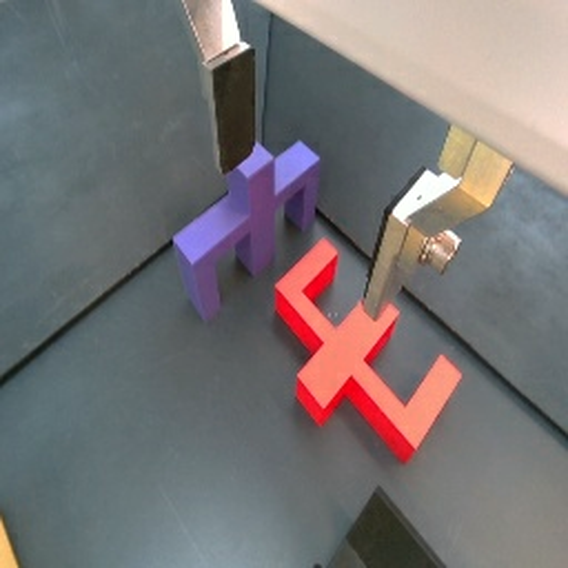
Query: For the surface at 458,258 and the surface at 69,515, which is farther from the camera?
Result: The surface at 458,258 is the farther one.
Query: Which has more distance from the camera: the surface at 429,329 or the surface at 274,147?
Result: That would be the surface at 274,147.
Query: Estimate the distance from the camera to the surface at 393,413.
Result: It's roughly 26.9 cm from the lens.
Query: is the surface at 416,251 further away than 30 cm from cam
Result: no
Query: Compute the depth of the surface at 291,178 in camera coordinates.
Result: It's about 33.8 cm away.
